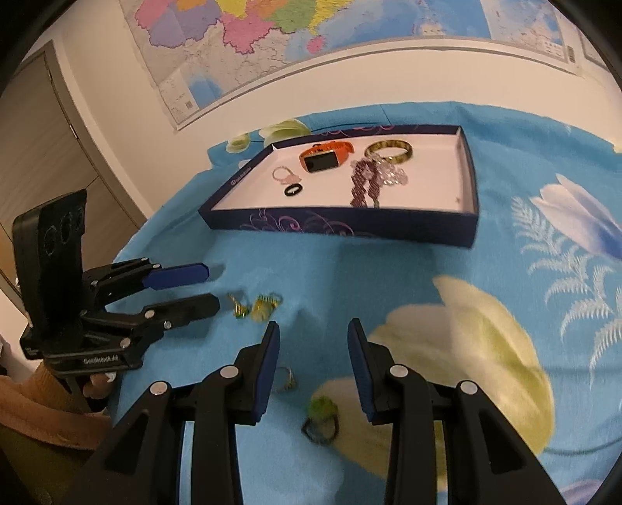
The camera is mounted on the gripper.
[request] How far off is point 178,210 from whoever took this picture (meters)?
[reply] 0.398 m
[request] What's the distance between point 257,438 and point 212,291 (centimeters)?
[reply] 13.9 cm
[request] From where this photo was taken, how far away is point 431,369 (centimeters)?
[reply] 10.6 cm
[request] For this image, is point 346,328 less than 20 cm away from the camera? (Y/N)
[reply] Y
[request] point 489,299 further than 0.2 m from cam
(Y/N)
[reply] N
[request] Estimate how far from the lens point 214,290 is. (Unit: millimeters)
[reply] 209 mm
